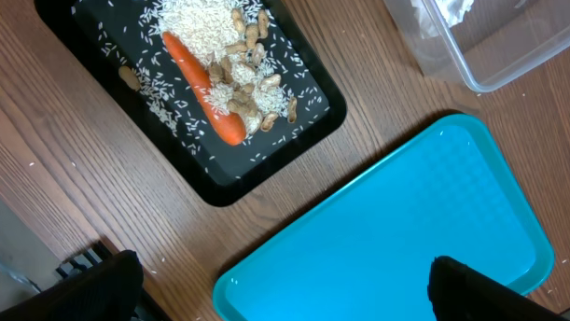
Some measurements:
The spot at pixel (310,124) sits thirty-six centimetres from the camera.
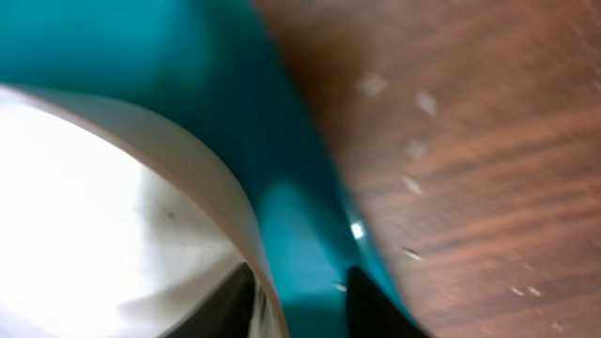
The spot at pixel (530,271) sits twelve centimetres from the camera.
